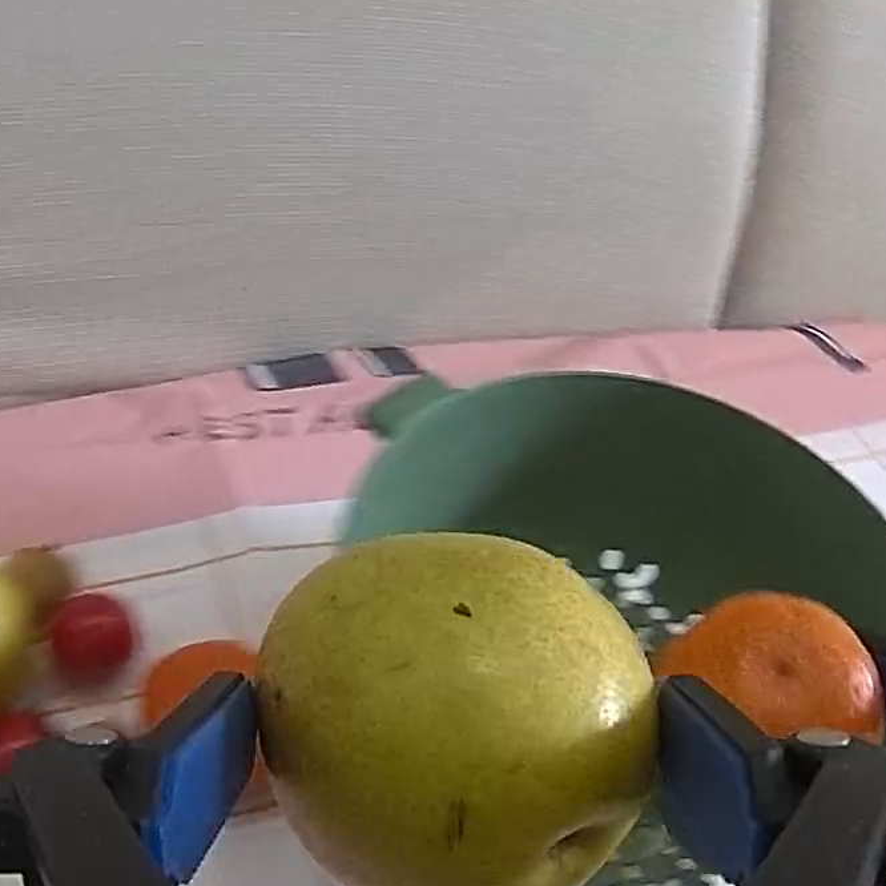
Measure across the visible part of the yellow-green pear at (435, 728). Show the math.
Actual span ~ 5.5 cm
Opposite edges: (260, 728), (656, 728)
Span in the image = 656 - 260 = 396 px
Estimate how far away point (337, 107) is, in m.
0.423
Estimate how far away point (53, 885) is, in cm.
7.1
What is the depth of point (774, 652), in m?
0.165
